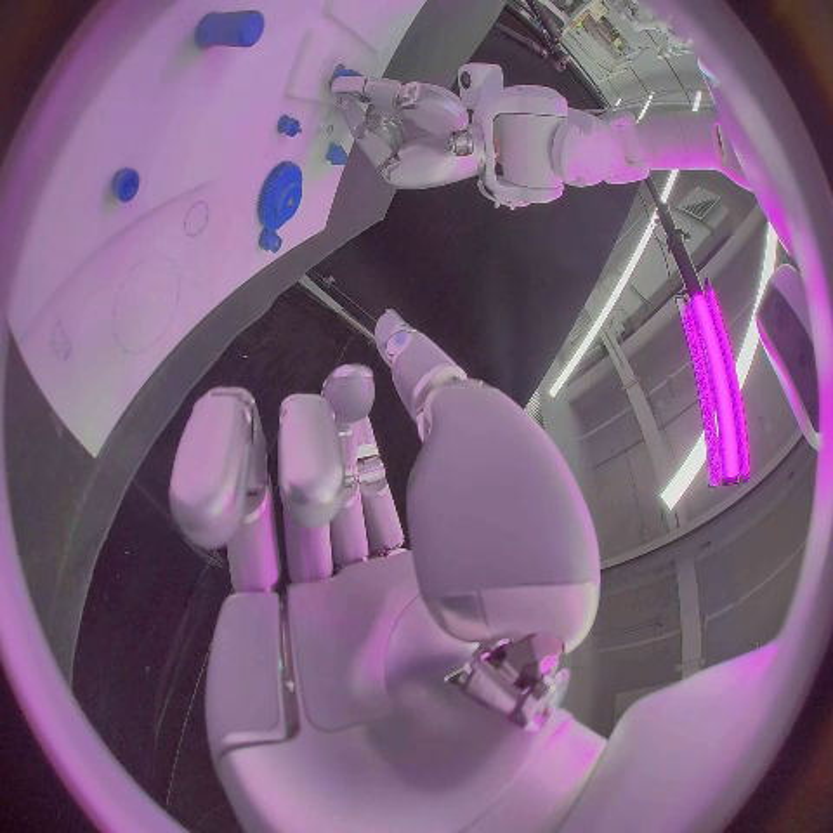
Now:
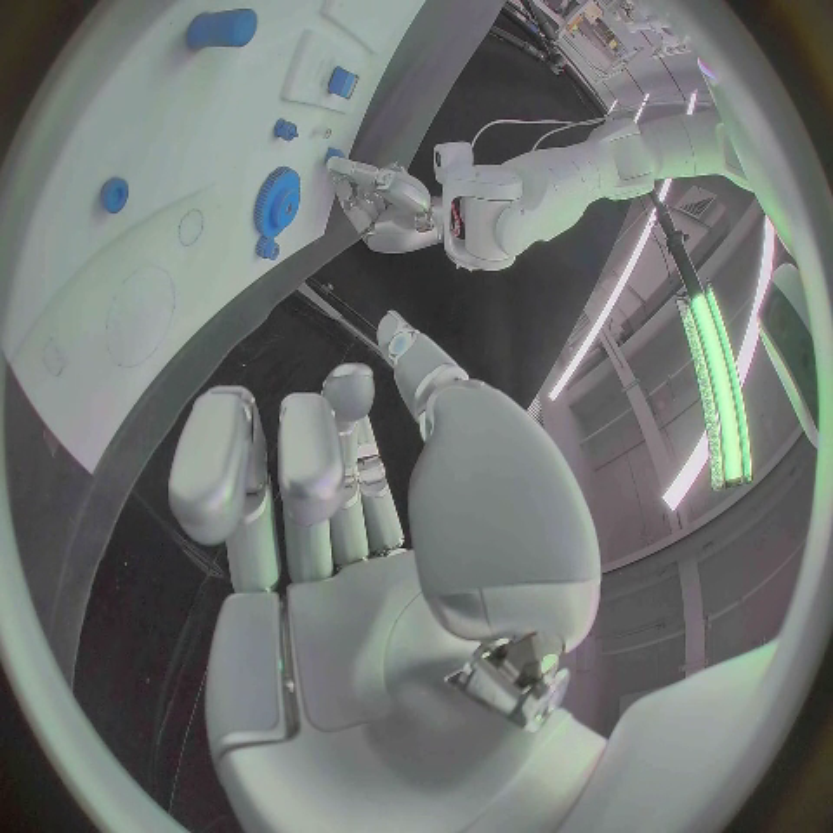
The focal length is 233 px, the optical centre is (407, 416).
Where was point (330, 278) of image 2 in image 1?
[331, 271]
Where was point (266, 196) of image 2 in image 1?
[269, 190]
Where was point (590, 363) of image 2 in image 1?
[591, 361]
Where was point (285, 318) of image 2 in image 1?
[286, 310]
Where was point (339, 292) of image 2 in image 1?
[340, 285]
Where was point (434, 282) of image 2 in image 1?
[435, 276]
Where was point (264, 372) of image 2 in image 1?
[265, 364]
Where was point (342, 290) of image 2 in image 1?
[343, 283]
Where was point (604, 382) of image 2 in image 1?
[604, 380]
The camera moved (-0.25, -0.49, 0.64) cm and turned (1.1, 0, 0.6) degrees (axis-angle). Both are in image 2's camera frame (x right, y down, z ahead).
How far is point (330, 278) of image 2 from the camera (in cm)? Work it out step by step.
In image 1: (331, 271)
Lens distortion: too large to triangulate
Depth ≈ 97.4 cm
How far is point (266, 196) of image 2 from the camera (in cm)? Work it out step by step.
In image 1: (269, 190)
Lens distortion: too large to triangulate
Depth ≈ 15.2 cm
